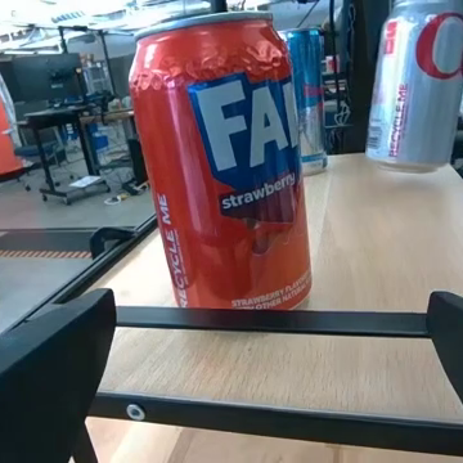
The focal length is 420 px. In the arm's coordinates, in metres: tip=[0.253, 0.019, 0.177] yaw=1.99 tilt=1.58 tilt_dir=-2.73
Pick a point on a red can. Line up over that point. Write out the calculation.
Red can: pixel (212, 91)
Spot straight below the gripper: (285, 428)
Offset right in the image ~ -0.013 m
Offset up in the image ~ 0.079 m
Image right, in the arm's axes = (cos(yaw), sin(yaw)) = (cos(1.99), sin(1.99)) = (-0.407, 0.913)
Image up, in the arm's axes = (-sin(yaw), cos(yaw)) = (-0.913, -0.407)
Move = offset right * image right + offset up * image up = -0.013 * (-0.407, 0.913) + 0.079 * (-0.913, -0.407) = (-0.067, -0.044) m
Target = tip + move = (0.253, 0.019) + (-0.067, -0.044) = (0.186, -0.025) m
Length of the move = sqrt((-0.067)**2 + (-0.044)**2) = 0.080 m
Lined up before the move (within 0.02 m)? 0.080 >= 0.02, so no
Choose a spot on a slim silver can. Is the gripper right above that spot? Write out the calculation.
Slim silver can: pixel (427, 27)
Spot straight below the gripper: (285, 428)
Offset right in the image ~ 0.136 m
Offset up in the image ~ 0.226 m
Image right, in the arm's axes = (cos(yaw), sin(yaw)) = (cos(1.99), sin(1.99)) = (-0.407, 0.913)
Image up, in the arm's axes = (-sin(yaw), cos(yaw)) = (-0.913, -0.407)
Move = offset right * image right + offset up * image up = 0.136 * (-0.407, 0.913) + 0.226 * (-0.913, -0.407) = (-0.262, 0.032) m
Target = tip + move = (0.253, 0.019) + (-0.262, 0.032) = (-0.009, 0.051) m
Length of the move = sqrt((-0.262)**2 + 0.032**2) = 0.264 m
Lined up (within 0.02 m)? 0.264 >= 0.02, so no
